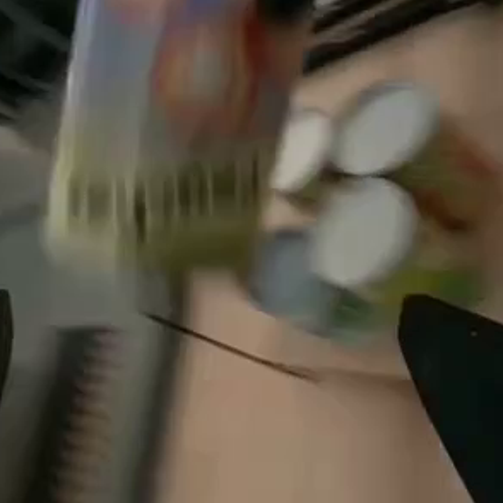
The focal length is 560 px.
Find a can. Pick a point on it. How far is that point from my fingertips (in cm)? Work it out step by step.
Where the fingertips would meet: pixel (221, 325), depth ≈ 11.0 cm
Can: pixel (399, 142), depth ≈ 34.0 cm
Ahead = object depth − fingertip depth = 34.0 − 11.0 = 23.0 cm
Right of the fingertips ≈ 13.1 cm
Down from the fingertips ≈ -7.2 cm
Total distance = √(ahead² + right² + down²) = √(23.0² + 13.1² + (-7.2)²) = 27.4 cm
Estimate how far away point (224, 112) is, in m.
0.159
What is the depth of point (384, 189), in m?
0.339
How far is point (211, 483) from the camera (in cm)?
51.8
